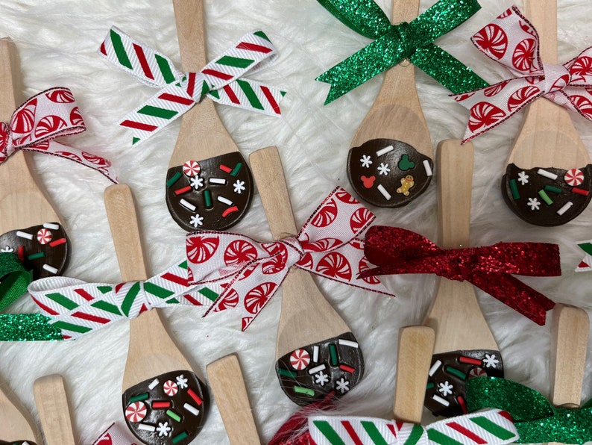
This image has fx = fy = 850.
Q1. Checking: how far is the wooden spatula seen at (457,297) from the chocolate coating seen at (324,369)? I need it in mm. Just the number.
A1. 50

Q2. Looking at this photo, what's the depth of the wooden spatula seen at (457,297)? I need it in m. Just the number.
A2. 0.282

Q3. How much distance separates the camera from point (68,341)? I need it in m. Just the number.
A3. 0.294

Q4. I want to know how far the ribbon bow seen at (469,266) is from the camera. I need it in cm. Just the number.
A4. 27.0

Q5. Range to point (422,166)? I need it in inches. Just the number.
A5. 11.3

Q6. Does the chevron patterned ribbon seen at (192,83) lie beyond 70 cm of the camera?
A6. no

